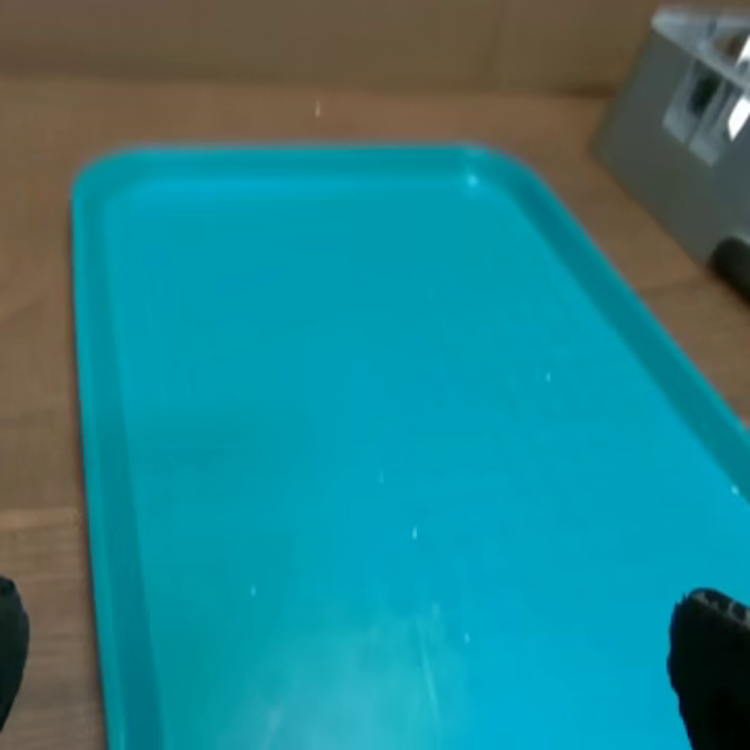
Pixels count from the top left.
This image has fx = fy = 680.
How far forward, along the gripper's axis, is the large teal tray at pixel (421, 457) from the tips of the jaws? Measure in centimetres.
19.1
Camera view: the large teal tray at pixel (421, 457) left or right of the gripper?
right
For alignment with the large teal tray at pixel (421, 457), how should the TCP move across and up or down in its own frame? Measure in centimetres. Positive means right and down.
[3.1, 9.6]
